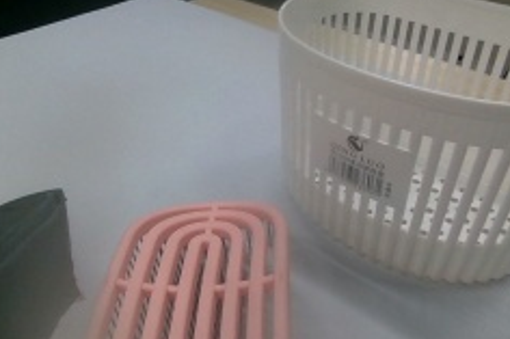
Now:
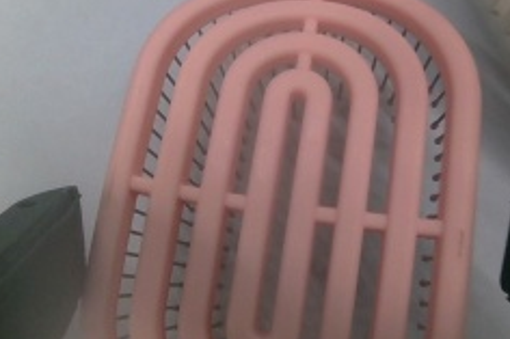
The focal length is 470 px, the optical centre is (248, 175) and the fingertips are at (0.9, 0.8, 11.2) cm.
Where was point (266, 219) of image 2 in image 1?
[189, 295]
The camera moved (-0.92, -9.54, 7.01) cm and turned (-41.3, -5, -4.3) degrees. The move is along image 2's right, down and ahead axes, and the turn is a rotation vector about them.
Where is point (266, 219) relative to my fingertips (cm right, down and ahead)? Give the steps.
Same point in image 1: (189, 295)
Lens distortion: small
With the camera's turn undone = (189, 295) rotated by (41.3, 5, 4.3) degrees = (233, -68)
Parallax in y = -68 - 219 = -287 px
Pixels from centre = -68 - 175 = -243 px
Depth = (focal length · move down - pixels from centre · move ahead) / parallax = (470 · (-9.54) - (-243) · 7.01) / (-287) = (-4483.8 - (-1703.43)) / (-287) = -2780.37 / (-287) = 9.7 cm
Right of the camera = (x - centre x) · depth / focal length = (266 - 248) · 9.7 / 470 = 0.4 cm
Down from the camera = (y - centre y) · depth / focal length = (219 - 175) · 9.7 / 470 = 0.9 cm
Offset = (right, down, depth) - fingertips = (0.4, 0.9, 9.7) - (0.9, 0.8, 11.2) = (-0.5, 0.1, -1.5) cm
Would closing now pinch that exact spot? yes
